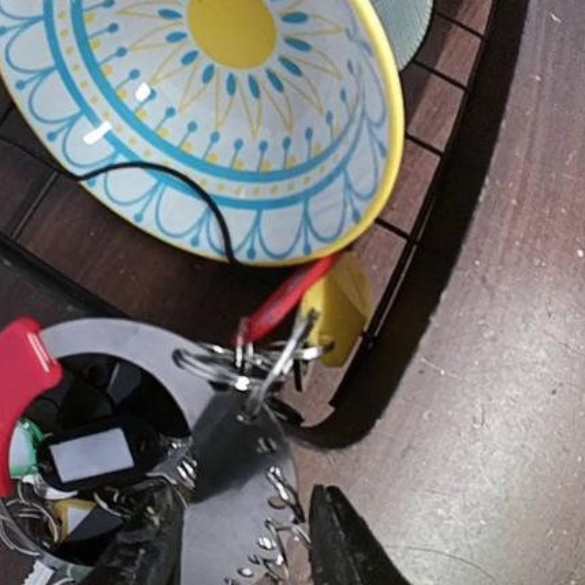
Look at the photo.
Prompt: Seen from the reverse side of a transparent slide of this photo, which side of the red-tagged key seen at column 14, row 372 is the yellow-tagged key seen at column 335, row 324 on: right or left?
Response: Left

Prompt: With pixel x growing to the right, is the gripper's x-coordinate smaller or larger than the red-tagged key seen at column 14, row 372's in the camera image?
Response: Larger

